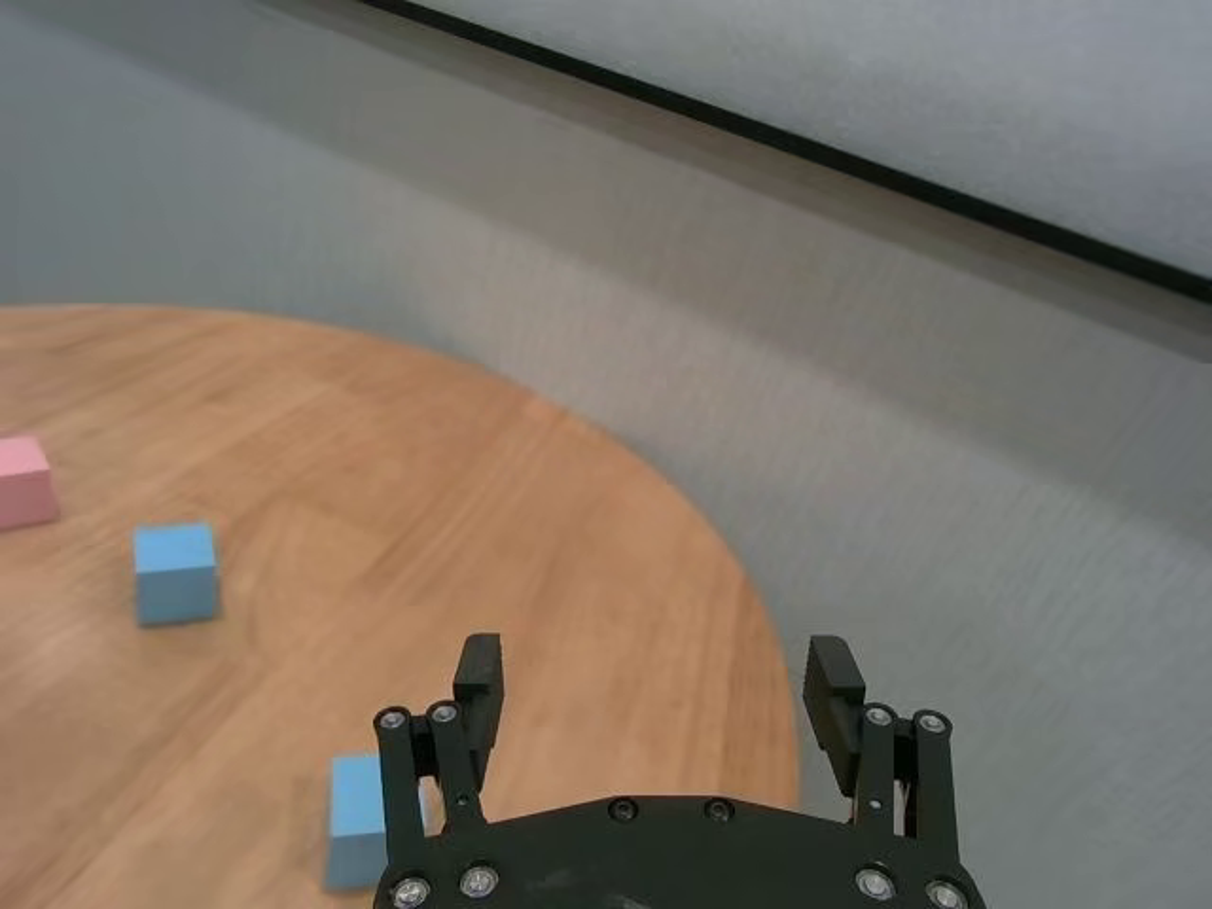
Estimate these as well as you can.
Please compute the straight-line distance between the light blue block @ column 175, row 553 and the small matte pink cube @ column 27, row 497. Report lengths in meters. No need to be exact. 0.09 m
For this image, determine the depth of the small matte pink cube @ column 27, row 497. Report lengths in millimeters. 339 mm
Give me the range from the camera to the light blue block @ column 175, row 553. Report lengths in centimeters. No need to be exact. 32 cm
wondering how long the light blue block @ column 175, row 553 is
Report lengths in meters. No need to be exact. 0.04 m
